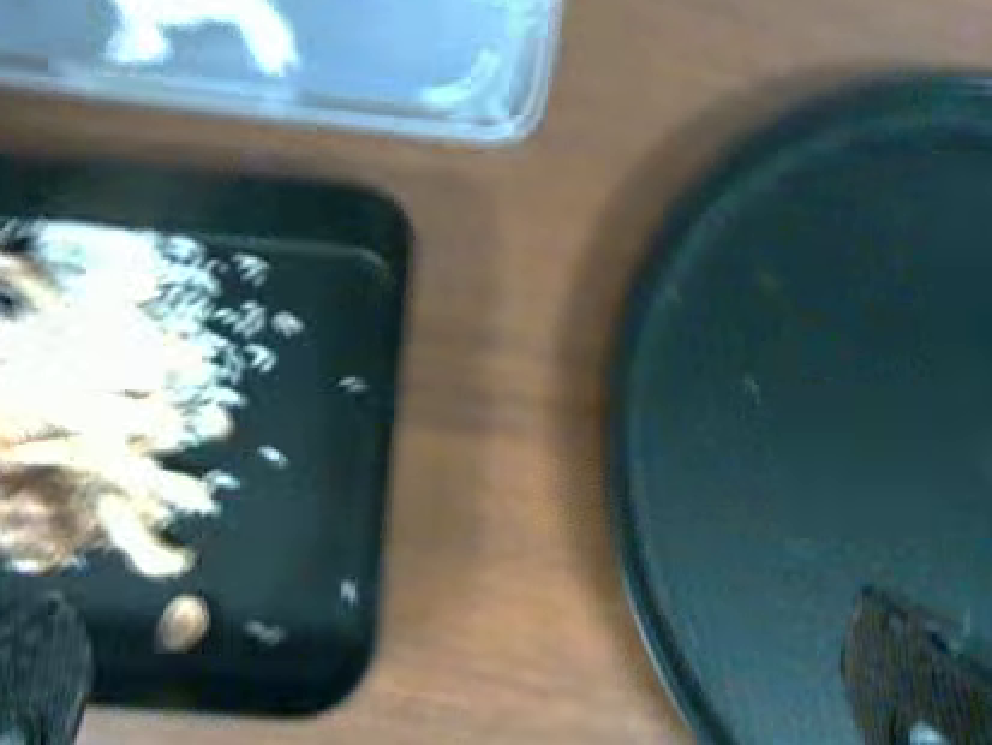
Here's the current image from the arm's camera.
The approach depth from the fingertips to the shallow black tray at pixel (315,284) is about 23.6cm.
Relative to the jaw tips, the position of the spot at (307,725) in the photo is lower.
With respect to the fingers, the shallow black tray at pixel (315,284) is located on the left.
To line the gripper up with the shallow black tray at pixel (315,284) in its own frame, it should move 6.6cm to the left and 4.3cm down.
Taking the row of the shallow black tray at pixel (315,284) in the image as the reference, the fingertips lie below it.
